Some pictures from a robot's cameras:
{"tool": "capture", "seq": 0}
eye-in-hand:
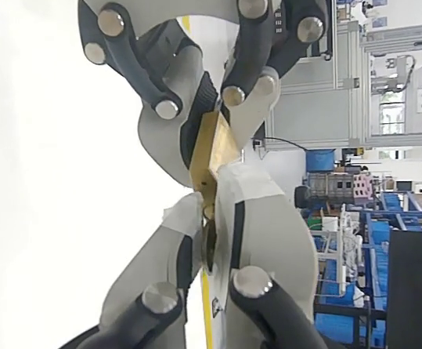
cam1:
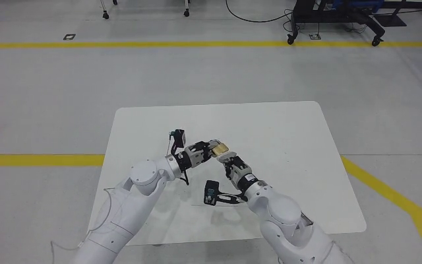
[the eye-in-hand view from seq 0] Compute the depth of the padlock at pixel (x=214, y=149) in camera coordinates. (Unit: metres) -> 0.14
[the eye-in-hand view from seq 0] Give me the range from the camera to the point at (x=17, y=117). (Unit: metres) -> 0.27
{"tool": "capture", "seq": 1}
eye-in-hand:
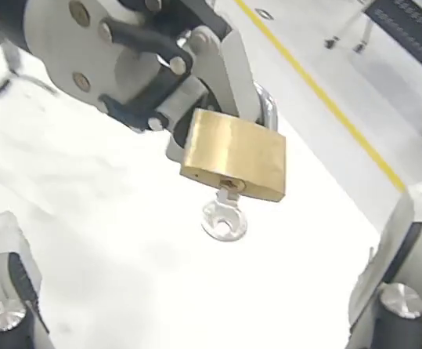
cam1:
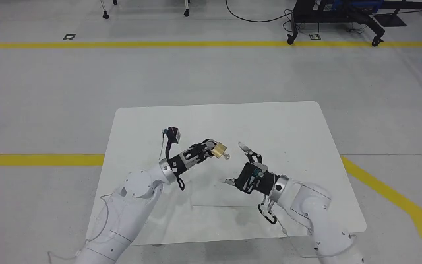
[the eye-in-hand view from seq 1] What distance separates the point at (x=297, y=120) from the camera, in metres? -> 2.10
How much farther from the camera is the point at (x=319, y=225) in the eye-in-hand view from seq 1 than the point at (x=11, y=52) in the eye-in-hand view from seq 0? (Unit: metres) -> 0.21
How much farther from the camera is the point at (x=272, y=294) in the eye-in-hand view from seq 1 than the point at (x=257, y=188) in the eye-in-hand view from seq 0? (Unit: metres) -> 0.27
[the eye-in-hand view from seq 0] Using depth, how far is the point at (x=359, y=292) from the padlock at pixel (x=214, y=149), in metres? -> 3.54
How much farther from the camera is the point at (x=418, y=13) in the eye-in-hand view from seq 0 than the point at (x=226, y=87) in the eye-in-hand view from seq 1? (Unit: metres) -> 5.77
